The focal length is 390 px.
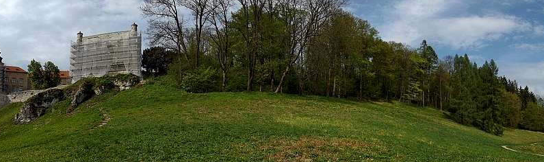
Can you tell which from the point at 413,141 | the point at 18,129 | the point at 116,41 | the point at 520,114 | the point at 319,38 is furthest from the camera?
the point at 520,114

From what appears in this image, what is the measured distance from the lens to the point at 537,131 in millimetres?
72903

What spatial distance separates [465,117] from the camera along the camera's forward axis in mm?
49783

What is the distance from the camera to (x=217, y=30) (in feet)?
151

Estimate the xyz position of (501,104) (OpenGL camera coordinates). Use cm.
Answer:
(3138, -321, -5277)

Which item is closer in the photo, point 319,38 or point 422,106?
point 319,38

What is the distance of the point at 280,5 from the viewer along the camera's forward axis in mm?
46602

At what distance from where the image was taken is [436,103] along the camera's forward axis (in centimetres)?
7473

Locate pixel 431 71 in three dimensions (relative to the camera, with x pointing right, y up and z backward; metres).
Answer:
(30.77, 1.92, -75.15)

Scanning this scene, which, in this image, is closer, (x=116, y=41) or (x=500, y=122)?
(x=500, y=122)

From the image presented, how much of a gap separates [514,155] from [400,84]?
49.6 m

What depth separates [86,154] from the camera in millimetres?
16406

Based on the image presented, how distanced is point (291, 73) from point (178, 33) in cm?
1493

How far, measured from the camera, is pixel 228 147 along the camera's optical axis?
1721 centimetres

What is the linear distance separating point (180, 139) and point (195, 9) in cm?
2872

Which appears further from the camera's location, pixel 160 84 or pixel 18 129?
pixel 160 84

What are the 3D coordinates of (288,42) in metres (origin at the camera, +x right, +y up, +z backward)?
(1.91, 4.46, -45.55)

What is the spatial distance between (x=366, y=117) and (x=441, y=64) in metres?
53.8

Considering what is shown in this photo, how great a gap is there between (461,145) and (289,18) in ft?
89.4

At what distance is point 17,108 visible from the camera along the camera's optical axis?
182ft

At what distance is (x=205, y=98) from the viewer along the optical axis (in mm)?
36902

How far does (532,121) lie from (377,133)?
66.1m

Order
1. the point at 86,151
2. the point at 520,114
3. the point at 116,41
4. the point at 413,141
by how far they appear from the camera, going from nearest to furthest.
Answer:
the point at 86,151 < the point at 413,141 < the point at 116,41 < the point at 520,114
